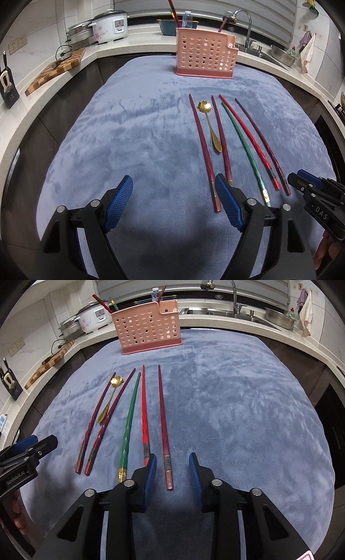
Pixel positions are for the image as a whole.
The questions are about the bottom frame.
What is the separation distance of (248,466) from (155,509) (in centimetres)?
11.3

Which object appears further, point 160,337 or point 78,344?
point 78,344

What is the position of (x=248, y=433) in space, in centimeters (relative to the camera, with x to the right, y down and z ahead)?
(9.7, 1.2, 15.1)

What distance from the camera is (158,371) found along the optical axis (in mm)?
253

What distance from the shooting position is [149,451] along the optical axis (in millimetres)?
157

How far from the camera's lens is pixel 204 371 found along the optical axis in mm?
235

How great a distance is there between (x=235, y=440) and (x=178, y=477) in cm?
8.1

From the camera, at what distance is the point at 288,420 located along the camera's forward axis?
0.150m

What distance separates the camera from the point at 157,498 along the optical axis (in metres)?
0.126

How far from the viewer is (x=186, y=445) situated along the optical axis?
15.8 centimetres

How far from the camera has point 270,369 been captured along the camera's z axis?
0.228 meters

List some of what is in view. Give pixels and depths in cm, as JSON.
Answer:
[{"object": "dark red chopstick", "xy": [163, 428], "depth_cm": 17.2}]

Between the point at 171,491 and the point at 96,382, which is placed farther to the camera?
the point at 96,382

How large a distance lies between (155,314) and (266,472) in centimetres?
40.0

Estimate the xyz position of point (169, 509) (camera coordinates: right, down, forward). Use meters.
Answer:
(-0.004, 0.087, 0.118)

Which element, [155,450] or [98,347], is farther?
[98,347]

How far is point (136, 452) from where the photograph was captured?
0.528ft

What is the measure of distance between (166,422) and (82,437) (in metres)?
0.145
